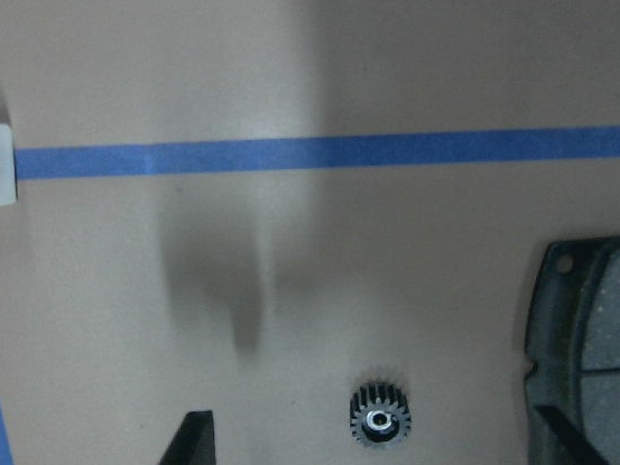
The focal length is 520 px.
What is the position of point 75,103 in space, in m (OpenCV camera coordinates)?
(-0.074, -0.041, 0.166)

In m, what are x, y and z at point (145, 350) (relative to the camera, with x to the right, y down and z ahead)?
(-0.059, 0.042, 0.188)

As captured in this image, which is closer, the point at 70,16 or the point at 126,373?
the point at 70,16

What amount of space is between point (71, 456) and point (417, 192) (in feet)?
0.536

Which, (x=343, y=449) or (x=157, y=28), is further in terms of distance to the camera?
(x=343, y=449)

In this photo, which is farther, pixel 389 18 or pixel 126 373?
pixel 126 373

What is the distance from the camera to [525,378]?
0.604 feet

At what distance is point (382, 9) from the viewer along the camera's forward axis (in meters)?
0.155

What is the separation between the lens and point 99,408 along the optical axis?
0.639ft

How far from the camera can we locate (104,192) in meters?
0.173

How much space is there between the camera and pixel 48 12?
6.29 inches

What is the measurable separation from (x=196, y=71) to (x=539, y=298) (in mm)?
135

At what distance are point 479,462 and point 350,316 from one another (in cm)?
7.8

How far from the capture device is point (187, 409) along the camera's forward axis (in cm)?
19.4

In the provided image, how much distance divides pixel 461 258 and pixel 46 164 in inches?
5.52

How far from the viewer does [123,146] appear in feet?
0.555

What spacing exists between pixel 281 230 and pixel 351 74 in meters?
0.055

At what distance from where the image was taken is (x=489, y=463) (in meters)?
0.195

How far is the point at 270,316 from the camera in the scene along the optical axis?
7.19 inches

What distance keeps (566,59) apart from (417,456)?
14.8cm

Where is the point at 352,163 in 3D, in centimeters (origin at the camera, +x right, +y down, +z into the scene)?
(1.4, -2.2, 16.8)
